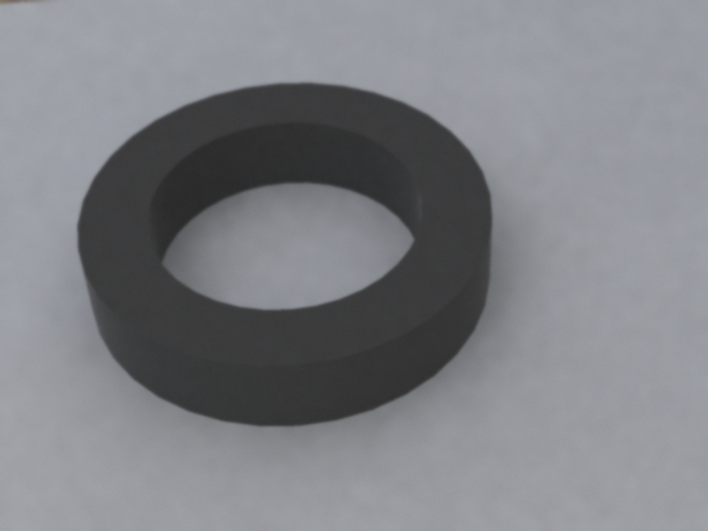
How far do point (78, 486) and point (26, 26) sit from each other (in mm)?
206

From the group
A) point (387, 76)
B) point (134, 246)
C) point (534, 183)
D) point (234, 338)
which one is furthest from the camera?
point (387, 76)

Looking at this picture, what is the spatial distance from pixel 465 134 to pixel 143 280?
4.97 inches

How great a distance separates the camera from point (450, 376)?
0.378 metres

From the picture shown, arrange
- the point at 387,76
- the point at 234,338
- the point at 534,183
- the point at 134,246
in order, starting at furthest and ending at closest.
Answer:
the point at 387,76 > the point at 534,183 > the point at 134,246 > the point at 234,338

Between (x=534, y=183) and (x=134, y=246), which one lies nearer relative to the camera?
(x=134, y=246)

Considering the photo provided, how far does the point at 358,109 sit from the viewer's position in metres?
0.421

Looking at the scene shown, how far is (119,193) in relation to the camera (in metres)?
0.399

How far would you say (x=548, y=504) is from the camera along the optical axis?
1.140ft

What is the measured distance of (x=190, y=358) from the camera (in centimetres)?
35.6

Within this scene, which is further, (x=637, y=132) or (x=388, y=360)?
(x=637, y=132)

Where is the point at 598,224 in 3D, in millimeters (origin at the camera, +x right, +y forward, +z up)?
(72, 417, 12)

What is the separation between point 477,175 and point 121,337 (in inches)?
4.29

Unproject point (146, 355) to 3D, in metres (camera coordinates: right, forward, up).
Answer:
(-0.054, 0.366, -0.023)

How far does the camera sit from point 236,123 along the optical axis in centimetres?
41.9

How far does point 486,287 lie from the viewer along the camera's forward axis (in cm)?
39.1

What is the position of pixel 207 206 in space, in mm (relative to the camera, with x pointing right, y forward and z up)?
(-44, 428, 18)

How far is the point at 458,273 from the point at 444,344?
0.019 meters

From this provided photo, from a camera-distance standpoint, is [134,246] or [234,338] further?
[134,246]

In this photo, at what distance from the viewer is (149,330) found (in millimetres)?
361

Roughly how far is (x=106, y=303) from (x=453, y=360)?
0.094m

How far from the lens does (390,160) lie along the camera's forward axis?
1.344 feet
